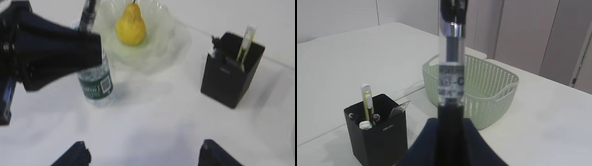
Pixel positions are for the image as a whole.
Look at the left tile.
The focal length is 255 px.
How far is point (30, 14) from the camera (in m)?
0.236
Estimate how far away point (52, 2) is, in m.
0.775
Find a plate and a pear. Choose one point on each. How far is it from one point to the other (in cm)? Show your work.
Plate: at (167, 41), depth ≈ 62.4 cm
Pear: at (131, 24), depth ≈ 58.2 cm
Difference across the image ≈ 8.9 cm
Depth difference = 62.4 - 58.2 = 4.2 cm
Straight-line distance = sqrt(difference across the image^2 + depth difference^2) = sqrt(8.9^2 + 4.2^2) = 9.8 cm
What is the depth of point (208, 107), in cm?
50.2
